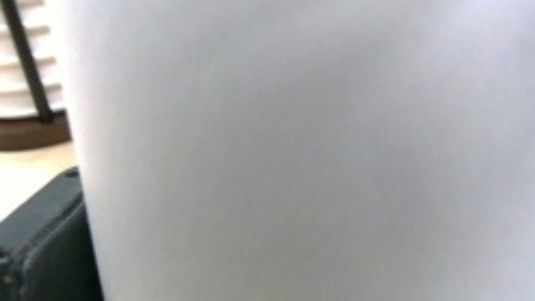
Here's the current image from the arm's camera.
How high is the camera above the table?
About 14.3cm.
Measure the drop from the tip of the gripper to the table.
About 7.3cm.
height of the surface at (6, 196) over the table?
About 0.0cm.
